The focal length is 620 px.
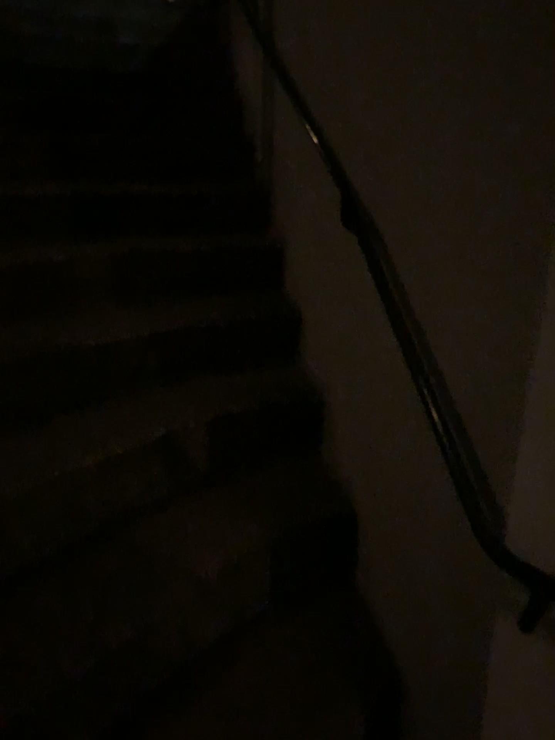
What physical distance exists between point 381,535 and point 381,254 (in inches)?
24.7

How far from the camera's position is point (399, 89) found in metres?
1.18

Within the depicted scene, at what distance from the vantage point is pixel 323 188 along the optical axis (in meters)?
1.80

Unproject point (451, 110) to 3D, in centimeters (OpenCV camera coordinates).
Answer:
(28, -40, 99)

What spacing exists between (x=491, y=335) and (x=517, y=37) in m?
0.39

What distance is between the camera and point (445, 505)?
1.08m

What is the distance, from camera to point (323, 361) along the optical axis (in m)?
1.78

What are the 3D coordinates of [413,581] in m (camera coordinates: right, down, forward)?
(0.27, 0.43, 1.23)

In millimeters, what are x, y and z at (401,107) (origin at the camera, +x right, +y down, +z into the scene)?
(236, -480, 1175)

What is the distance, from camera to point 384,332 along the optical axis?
4.51 feet

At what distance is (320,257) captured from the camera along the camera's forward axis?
1.81 meters

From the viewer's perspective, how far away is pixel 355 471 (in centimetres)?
154

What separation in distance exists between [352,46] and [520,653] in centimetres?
128

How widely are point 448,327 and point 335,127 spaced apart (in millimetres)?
792

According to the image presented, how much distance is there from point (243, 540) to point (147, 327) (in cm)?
74

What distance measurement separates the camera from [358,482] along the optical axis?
1521mm

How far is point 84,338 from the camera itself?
5.70ft
